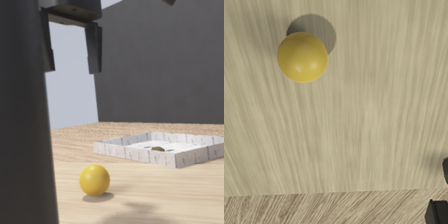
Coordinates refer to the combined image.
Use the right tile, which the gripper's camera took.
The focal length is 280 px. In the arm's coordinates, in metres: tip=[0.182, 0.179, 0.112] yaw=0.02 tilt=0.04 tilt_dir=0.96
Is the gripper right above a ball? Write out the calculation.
Ball: pixel (302, 57)
Going straight down, the gripper lands at: (333, 43)
Offset right in the picture ≈ -0.022 m
Offset up in the picture ≈ 0.007 m, ignoring height (the point only appears below the landing spot because of the viewpoint)
Picture right, in the arm's axes = (cos(yaw), sin(yaw)) = (cos(0.02), sin(0.02)) = (1.000, 0.020)
Picture up, in the arm's axes = (-sin(yaw), cos(yaw)) = (-0.020, 1.000)
Move = offset right × picture right + offset up × picture up = -0.022 × (1.000, 0.020) + 0.007 × (-0.020, 1.000) = (-0.022, 0.007) m
Goal = tip + move = (0.182, 0.179) + (-0.022, 0.007) = (0.160, 0.186) m
Length of the move = √((-0.022)² + 0.007²) = 0.023 m
Lined up (within 0.02 m)? 0.023 ≥ 0.02, so no
